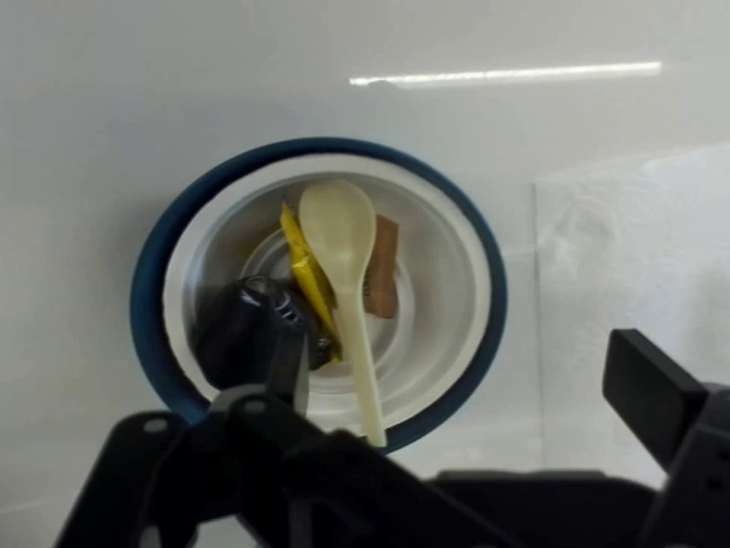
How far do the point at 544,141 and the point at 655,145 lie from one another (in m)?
0.067

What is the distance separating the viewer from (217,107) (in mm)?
276

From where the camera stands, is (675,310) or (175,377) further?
(675,310)

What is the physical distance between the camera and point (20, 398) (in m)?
0.327

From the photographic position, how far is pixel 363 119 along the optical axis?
0.948 feet

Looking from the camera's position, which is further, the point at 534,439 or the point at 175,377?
the point at 534,439

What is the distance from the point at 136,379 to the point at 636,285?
0.315 metres

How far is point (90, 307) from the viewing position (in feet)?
1.016

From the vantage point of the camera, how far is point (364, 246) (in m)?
0.260

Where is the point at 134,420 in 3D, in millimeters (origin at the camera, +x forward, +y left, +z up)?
(106, 44, -28)

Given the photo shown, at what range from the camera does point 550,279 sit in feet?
1.134

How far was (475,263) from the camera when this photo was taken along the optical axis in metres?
0.264

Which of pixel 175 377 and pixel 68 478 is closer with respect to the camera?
pixel 175 377

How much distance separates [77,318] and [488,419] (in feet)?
0.885

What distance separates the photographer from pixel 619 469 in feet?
1.401

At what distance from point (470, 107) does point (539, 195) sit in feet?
0.219

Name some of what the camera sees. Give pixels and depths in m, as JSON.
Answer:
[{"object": "blue bowl", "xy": [498, 304], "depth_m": 0.275}, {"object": "yellow packet", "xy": [306, 267], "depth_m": 0.262}, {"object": "pale spoon", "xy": [343, 243], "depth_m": 0.261}, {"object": "brown packet", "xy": [382, 267], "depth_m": 0.273}]

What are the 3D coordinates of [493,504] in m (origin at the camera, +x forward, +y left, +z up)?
(0.089, -0.021, -0.037)
